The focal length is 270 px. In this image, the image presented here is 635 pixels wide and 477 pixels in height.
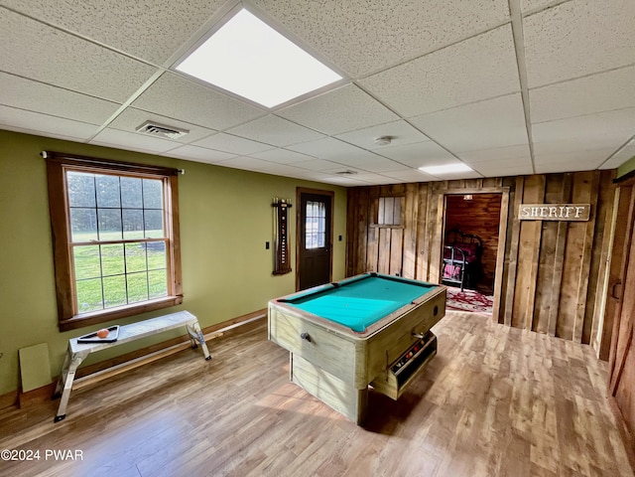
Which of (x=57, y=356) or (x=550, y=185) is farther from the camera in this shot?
(x=550, y=185)

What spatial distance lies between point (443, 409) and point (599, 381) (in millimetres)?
1903

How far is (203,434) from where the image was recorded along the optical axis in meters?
2.05

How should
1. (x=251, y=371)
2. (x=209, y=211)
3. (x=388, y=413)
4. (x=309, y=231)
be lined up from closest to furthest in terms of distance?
(x=388, y=413) → (x=251, y=371) → (x=209, y=211) → (x=309, y=231)

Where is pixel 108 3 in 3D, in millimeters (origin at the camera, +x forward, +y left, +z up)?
(813, 640, 719)

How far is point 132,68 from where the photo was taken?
1.18m

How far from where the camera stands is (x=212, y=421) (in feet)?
7.14

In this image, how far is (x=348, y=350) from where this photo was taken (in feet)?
6.23

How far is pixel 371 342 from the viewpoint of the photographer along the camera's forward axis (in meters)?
1.89

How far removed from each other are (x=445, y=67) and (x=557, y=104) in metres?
0.84

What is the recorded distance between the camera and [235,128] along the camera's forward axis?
2031 millimetres

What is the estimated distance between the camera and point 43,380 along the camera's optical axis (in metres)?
2.45

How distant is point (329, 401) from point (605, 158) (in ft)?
12.3

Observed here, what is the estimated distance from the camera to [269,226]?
4445 millimetres

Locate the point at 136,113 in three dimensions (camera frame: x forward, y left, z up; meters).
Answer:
(1.75, 1.19, 0.82)

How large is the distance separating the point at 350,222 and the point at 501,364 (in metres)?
3.80

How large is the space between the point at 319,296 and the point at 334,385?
89cm

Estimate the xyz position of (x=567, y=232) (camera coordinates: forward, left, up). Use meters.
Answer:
(3.70, -3.48, 0.09)

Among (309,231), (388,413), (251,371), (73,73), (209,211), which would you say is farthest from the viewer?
(309,231)

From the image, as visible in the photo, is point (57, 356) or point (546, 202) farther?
point (546, 202)

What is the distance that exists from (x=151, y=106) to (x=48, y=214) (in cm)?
177

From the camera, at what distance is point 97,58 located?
110cm

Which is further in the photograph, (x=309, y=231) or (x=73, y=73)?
(x=309, y=231)
